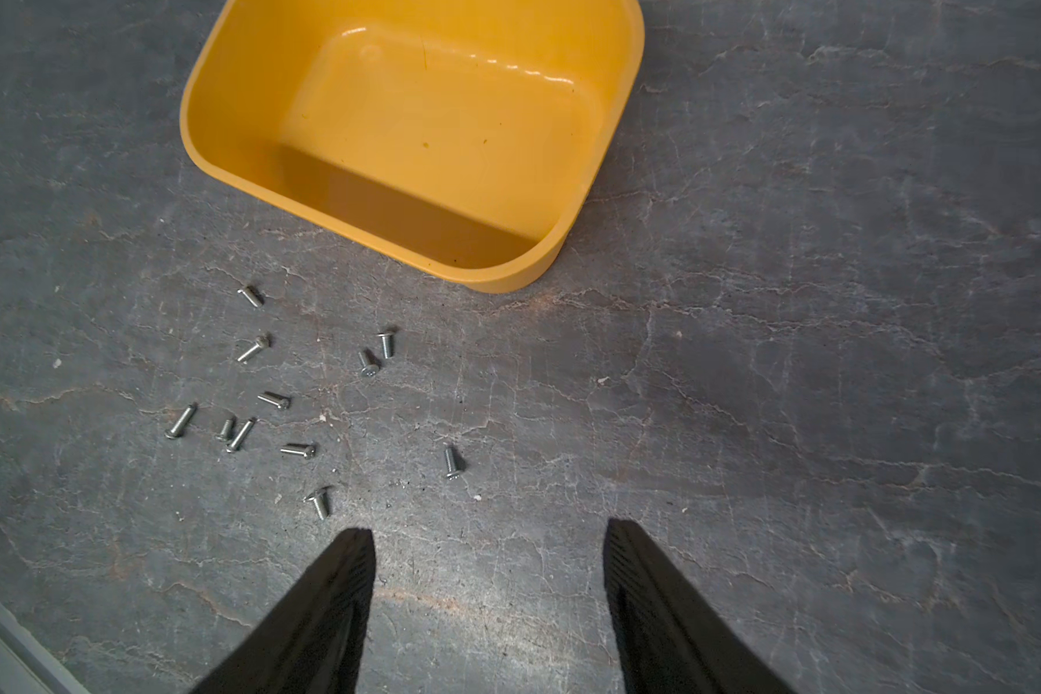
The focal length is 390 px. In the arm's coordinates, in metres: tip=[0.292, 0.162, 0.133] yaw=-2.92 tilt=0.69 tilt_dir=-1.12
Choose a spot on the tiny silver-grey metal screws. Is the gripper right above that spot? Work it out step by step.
Tiny silver-grey metal screws: at (274, 400)
Spot straight below the gripper: (533, 481)
Error right in the picture ≈ -0.168 m
Error up in the picture ≈ 0.043 m
Picture right, in the arm's axes = (cos(yaw), sin(yaw)) = (cos(-2.92), sin(-2.92)) = (-0.976, -0.220)
Picture up, in the arm's axes = (-sin(yaw), cos(yaw)) = (0.220, -0.976)
Move = error right × picture right + error up × picture up = -0.168 × (-0.976, -0.220) + 0.043 × (0.220, -0.976) = (0.173, -0.005) m
Target = tip + move = (0.292, 0.162) + (0.173, -0.005) = (0.465, 0.157) m
Distance to move = √(0.173² + (-0.005)²) = 0.173 m
Lined up (within 0.02 m)? 0.173 ≥ 0.02, so no
